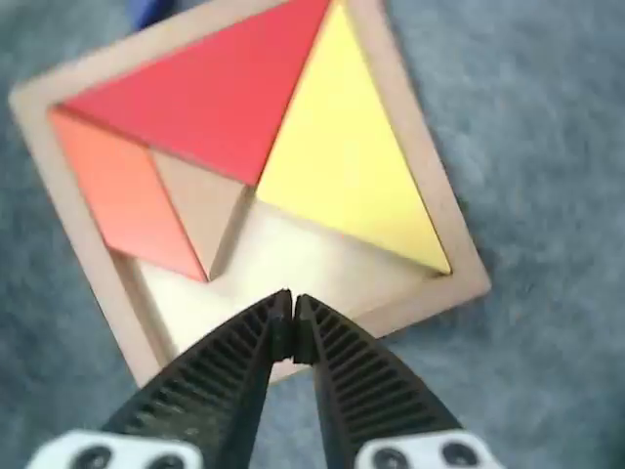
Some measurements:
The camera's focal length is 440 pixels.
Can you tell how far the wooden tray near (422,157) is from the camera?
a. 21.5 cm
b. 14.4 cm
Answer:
b. 14.4 cm
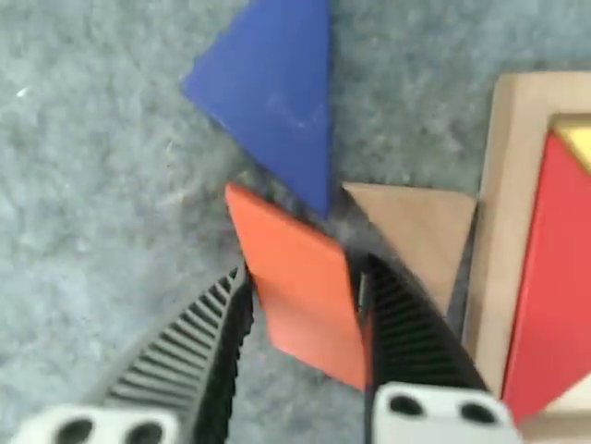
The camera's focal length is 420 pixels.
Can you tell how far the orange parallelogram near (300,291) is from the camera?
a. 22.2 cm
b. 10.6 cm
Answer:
b. 10.6 cm
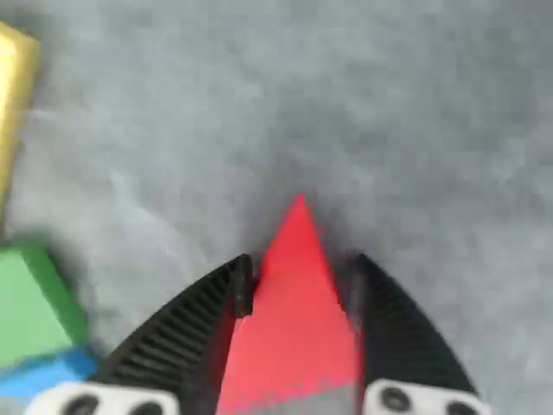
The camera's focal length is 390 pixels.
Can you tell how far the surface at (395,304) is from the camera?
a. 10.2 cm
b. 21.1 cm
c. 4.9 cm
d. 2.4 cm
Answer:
a. 10.2 cm
